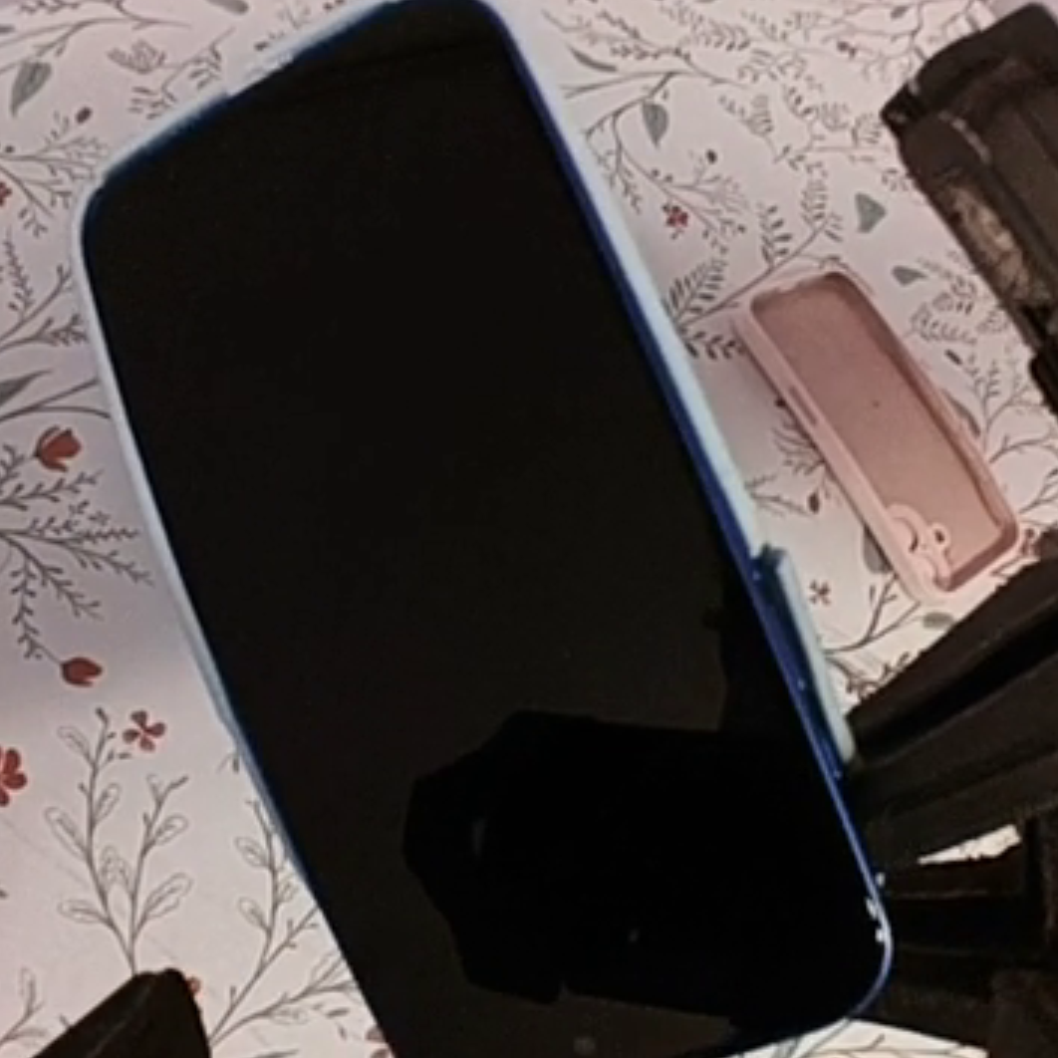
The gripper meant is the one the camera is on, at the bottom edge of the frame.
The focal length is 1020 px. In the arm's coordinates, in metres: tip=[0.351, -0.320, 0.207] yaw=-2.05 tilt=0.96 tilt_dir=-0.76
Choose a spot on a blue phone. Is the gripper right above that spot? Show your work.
Blue phone: pixel (500, 635)
Spot straight below the gripper: (498, 1027)
Error right in the picture: about -0.007 m
Error up in the picture: about 0.047 m
Picture right, in the arm's axes = (cos(yaw), sin(yaw)) = (cos(-2.05), sin(-2.05)) = (-0.461, -0.887)
Picture up, in the arm's axes = (-sin(yaw), cos(yaw)) = (0.887, -0.461)
Move = error right * picture right + error up * picture up = -0.007 * (-0.461, -0.887) + 0.047 * (0.887, -0.461) = (0.045, -0.015) m
Goal = tip + move = (0.351, -0.320) + (0.045, -0.015) = (0.396, -0.335) m
Distance to move = sqrt(0.045^2 + (-0.015)^2) = 0.047 m
Lined up (within 0.02 m)? 0.047 >= 0.02, so no
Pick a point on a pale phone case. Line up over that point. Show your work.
Pale phone case: pixel (907, 461)
Spot straight below the gripper: (498, 1027)
Error right in the picture: about 0.216 m
Error up in the picture: about 0.213 m
Picture right, in the arm's axes = (cos(yaw), sin(yaw)) = (cos(-2.05), sin(-2.05)) = (-0.461, -0.887)
Picture up, in the arm's axes = (-sin(yaw), cos(yaw)) = (0.887, -0.461)
Move = error right * picture right + error up * picture up = 0.216 * (-0.461, -0.887) + 0.213 * (0.887, -0.461) = (0.089, -0.290) m
Goal = tip + move = (0.351, -0.320) + (0.089, -0.290) = (0.440, -0.610) m
Distance to move = sqrt(0.089^2 + (-0.290)^2) = 0.303 m
Already lined up (within 0.02 m)? 0.303 >= 0.02, so no
